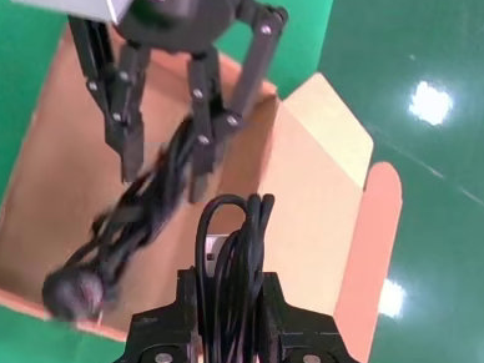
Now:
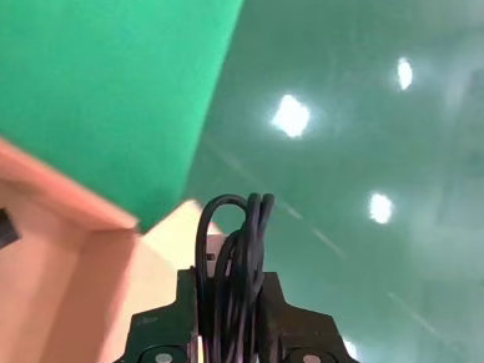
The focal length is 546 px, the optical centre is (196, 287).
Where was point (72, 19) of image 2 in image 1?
out of view
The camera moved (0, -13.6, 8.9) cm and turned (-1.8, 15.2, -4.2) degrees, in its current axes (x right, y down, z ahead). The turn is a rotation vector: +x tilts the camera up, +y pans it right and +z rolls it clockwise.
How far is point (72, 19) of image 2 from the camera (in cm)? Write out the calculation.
In image 1: out of view, so can't triangulate
Depth ≈ 39.3 cm
